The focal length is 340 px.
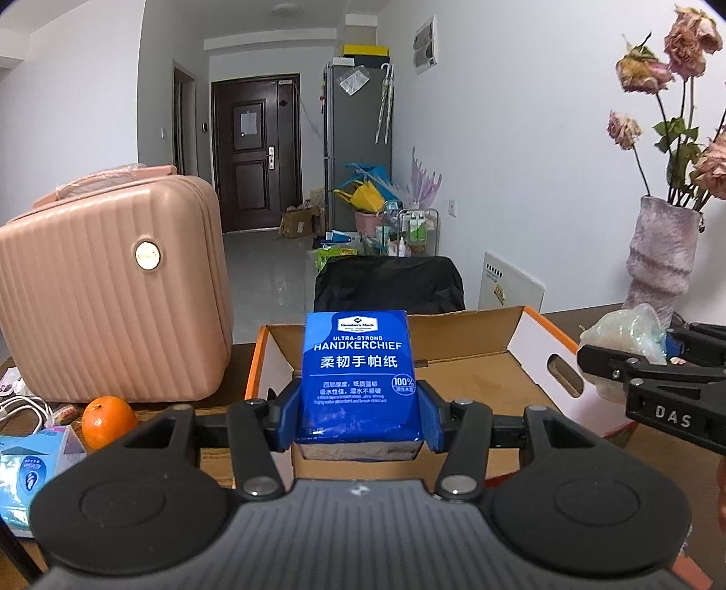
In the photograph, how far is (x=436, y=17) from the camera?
4.721ft

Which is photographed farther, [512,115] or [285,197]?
[285,197]

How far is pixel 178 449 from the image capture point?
0.229ft

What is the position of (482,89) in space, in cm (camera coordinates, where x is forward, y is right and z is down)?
(123.0, 54.2, -96.1)

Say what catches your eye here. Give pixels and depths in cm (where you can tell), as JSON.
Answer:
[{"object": "light blue tissue pack", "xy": [31, 472]}, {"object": "blue handkerchief tissue pack", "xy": [358, 376], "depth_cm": 14.3}, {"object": "pink suitcase", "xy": [113, 290], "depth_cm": 25.4}, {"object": "open cardboard box", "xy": [458, 376], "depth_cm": 39.0}]

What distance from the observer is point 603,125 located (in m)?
0.668

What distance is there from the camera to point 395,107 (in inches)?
95.65

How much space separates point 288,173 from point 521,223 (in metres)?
3.747

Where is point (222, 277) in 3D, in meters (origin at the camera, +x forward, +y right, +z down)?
(0.368, -0.160, -0.030)

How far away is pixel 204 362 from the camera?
30.9 cm

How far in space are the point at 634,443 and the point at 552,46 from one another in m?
1.163

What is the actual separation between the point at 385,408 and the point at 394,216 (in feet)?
6.236

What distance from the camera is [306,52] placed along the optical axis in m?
3.483

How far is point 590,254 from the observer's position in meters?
0.834

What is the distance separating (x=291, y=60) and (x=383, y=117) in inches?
84.07

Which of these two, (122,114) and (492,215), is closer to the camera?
(492,215)

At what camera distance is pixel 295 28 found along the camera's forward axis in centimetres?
310.1

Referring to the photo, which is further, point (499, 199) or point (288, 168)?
point (288, 168)
